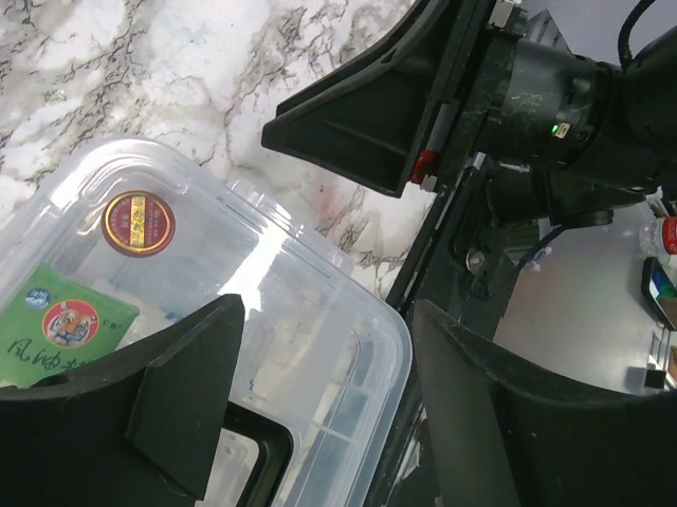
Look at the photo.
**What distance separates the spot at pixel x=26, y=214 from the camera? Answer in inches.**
4.8 in

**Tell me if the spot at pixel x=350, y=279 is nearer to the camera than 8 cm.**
no

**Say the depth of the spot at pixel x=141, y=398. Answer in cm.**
7.5 cm

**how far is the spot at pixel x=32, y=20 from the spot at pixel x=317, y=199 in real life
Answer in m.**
0.208 m

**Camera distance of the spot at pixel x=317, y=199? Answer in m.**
0.339 m

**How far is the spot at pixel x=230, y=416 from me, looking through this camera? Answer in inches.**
5.8 in

